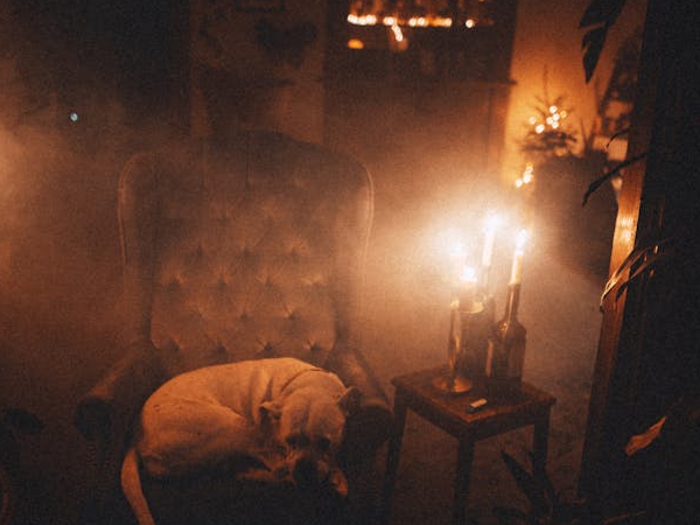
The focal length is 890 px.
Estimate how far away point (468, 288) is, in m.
2.596
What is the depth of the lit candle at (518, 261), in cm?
266.4
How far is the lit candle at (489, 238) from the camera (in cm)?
258.4
